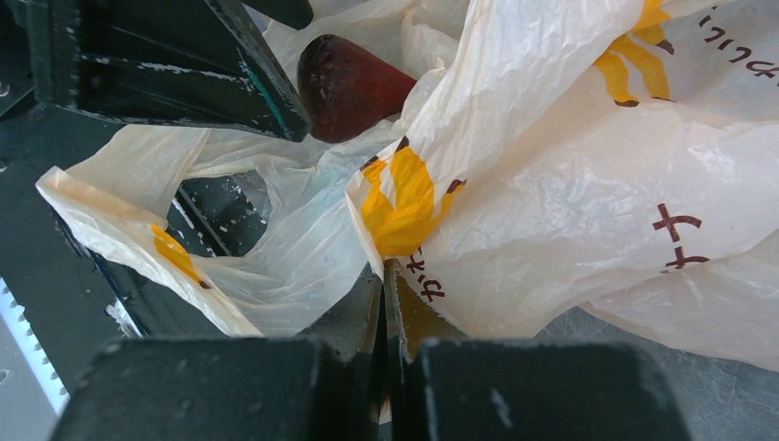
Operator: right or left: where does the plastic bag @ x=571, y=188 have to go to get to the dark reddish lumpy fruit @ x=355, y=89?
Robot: left
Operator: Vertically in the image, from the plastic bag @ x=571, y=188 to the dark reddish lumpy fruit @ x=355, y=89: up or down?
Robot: up
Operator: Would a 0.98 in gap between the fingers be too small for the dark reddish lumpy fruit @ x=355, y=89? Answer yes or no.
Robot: yes
